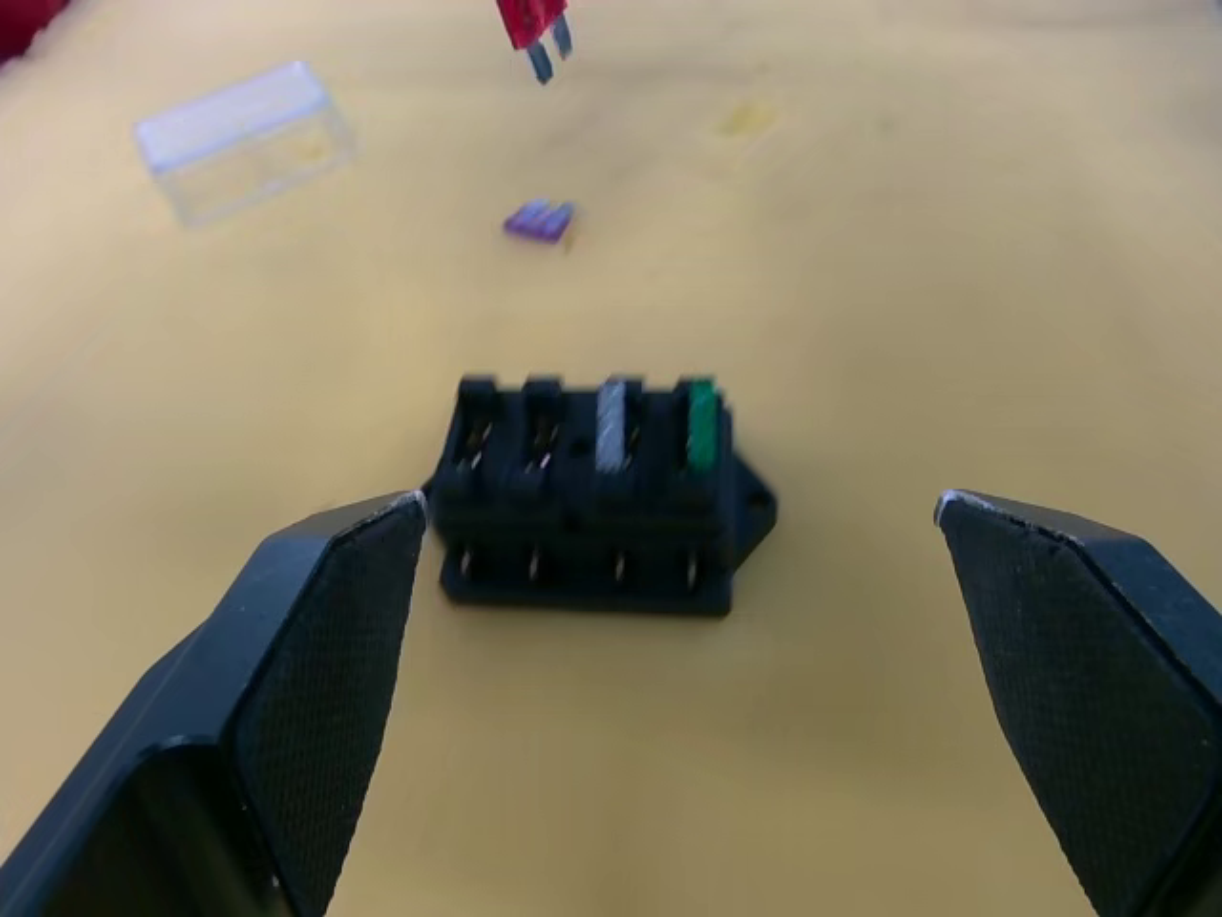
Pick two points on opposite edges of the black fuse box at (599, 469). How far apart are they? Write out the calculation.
Actual size ≈ 4.7 cm
Endpoints: (599, 384), (599, 608)
Apparent size = 608 - 384 = 224 px
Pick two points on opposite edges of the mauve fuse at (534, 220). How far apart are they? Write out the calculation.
Actual size ≈ 2.1 cm
Endpoints: (509, 217), (570, 225)
Apparent size = √((570 - 509)² + (225 - 217)²) = 62 px
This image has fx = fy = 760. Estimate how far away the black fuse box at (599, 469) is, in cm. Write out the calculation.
Distance = focal length × actual size / apparent size = 760 × 4.7 / 224 = 15.9 cm
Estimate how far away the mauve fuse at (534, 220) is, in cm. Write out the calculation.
Distance = focal length × actual size / apparent size = 760 × 2.1 / 62 = 25.7 cm
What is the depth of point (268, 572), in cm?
6.9
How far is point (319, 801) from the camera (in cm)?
6.8
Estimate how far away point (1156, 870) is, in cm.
6.4
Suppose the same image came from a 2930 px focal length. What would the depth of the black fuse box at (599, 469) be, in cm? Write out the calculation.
Distance = focal length × actual size / apparent size = 2930 × 4.7 / 224 = 61.5 cm
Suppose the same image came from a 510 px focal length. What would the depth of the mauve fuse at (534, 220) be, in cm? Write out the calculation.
Distance = focal length × actual size / apparent size = 510 × 2.1 / 62 = 17.3 cm
